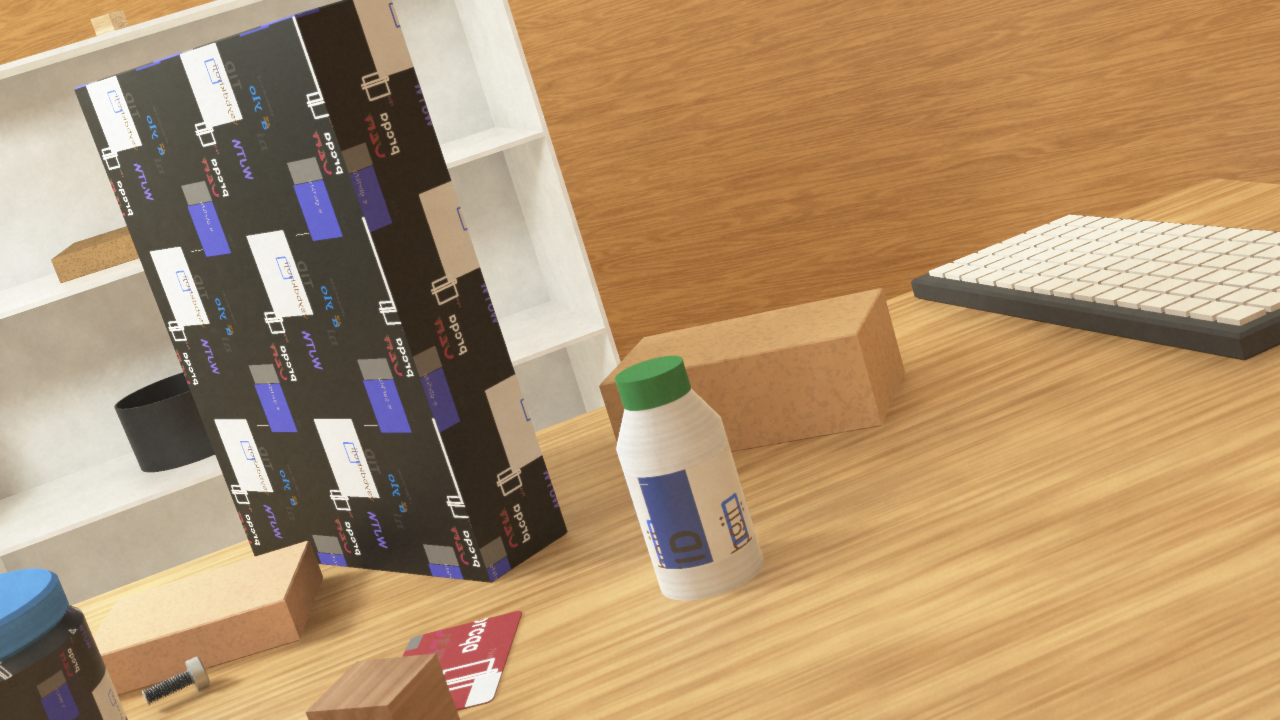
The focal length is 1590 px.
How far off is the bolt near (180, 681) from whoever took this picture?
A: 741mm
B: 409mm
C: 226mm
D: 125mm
A
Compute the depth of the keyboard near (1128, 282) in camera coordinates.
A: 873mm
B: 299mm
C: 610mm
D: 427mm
A
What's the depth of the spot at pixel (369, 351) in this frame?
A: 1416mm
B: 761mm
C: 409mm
B
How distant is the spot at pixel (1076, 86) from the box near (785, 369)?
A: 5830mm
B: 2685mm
B
